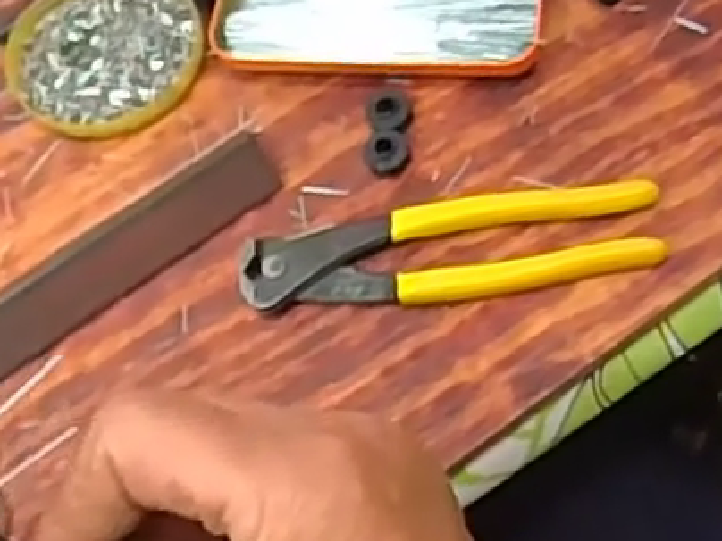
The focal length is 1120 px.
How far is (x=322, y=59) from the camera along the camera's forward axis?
0.51 m

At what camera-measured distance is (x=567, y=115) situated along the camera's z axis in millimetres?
475

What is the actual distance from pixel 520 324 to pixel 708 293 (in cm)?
8.2

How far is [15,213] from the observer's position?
0.52 m

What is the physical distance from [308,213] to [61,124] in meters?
0.12

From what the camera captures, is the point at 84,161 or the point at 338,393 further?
the point at 84,161

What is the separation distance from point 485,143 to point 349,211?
64 millimetres

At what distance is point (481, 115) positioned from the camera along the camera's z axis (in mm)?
483

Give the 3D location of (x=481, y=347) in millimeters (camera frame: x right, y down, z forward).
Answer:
(48, 30, 444)

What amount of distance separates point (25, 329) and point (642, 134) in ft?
0.86

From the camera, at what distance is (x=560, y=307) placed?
441 millimetres

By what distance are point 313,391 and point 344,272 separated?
49 millimetres

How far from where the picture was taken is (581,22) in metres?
0.49

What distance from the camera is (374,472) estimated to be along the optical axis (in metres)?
0.25

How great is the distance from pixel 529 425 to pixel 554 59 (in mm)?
158

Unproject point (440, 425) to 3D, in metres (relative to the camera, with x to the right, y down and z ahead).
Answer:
(0.032, 0.058, 0.435)

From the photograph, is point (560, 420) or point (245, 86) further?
point (245, 86)

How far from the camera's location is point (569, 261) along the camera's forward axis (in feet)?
1.44

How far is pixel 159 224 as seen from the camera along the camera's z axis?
49.8 cm

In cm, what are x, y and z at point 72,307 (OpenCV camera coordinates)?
(-11.2, 1.3, 49.0)
